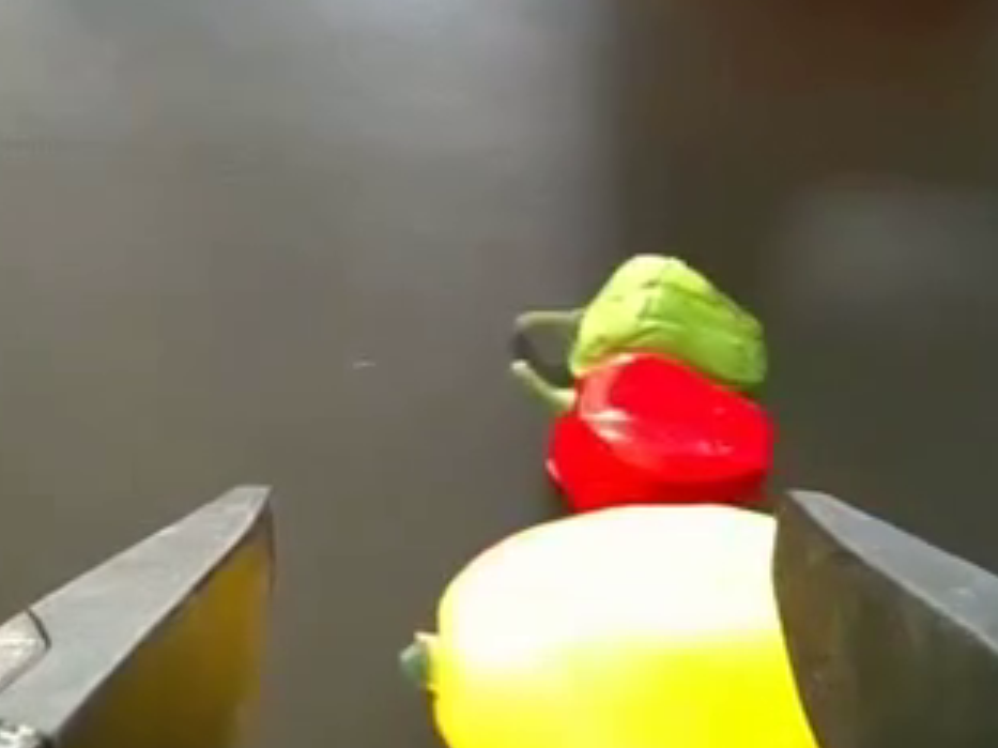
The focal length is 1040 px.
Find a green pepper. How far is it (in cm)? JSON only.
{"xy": [659, 309], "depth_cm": 19.8}
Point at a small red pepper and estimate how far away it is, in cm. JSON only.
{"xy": [659, 438], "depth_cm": 17.9}
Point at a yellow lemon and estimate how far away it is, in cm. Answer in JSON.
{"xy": [601, 662], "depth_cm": 13.5}
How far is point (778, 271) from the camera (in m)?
0.233
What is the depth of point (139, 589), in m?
0.081
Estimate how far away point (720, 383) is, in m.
0.198
